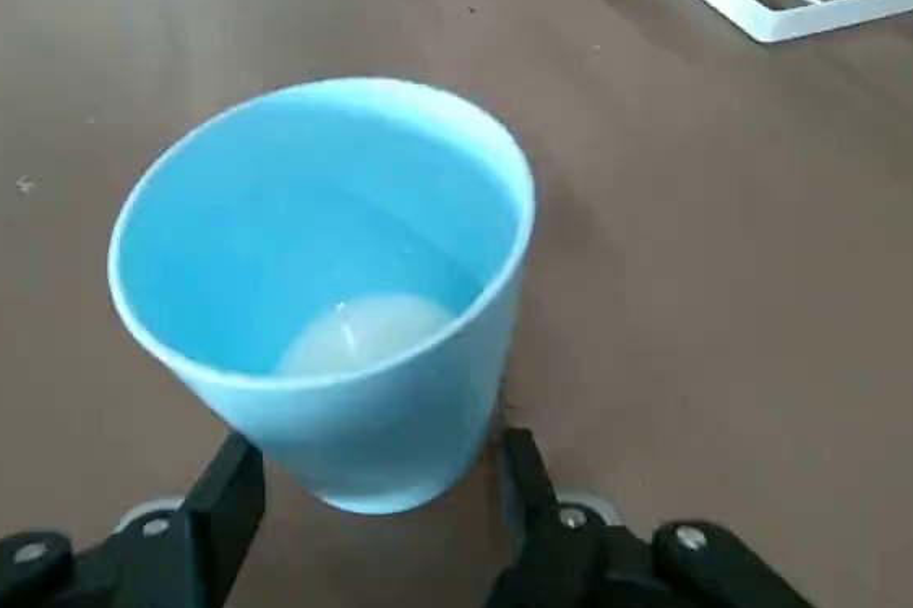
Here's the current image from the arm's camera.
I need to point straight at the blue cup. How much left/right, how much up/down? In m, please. left by 0.01 metres; up by 0.04 metres
